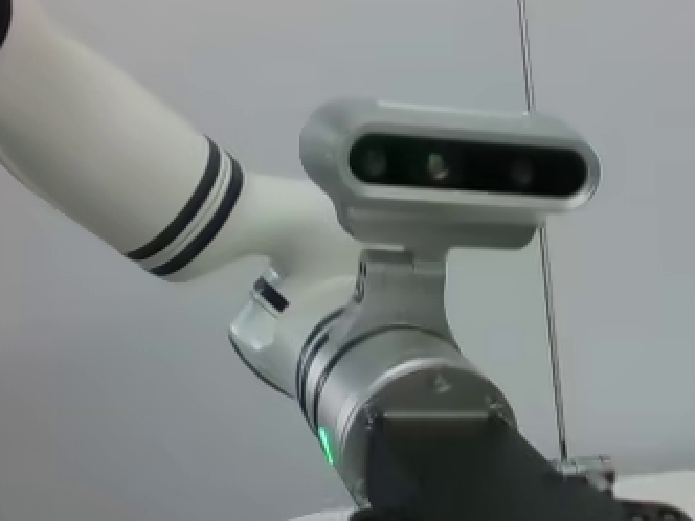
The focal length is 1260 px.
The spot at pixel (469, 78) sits 80.9 centimeters from the camera.
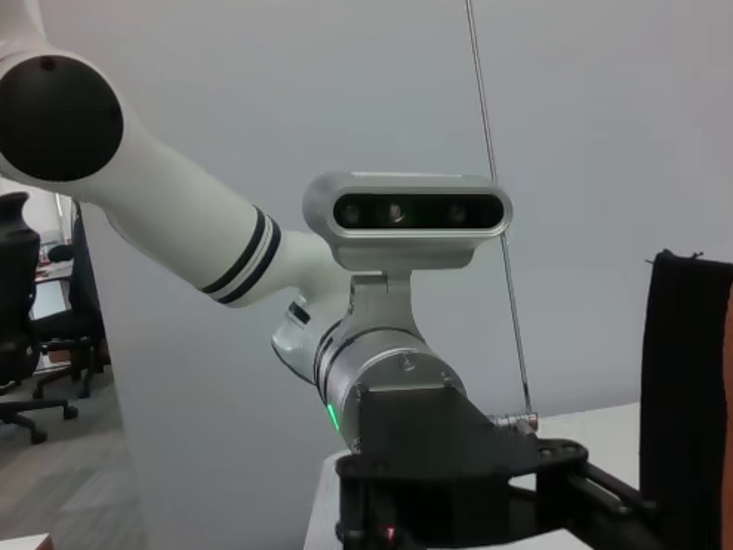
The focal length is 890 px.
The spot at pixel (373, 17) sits 80.2 centimeters from the camera.
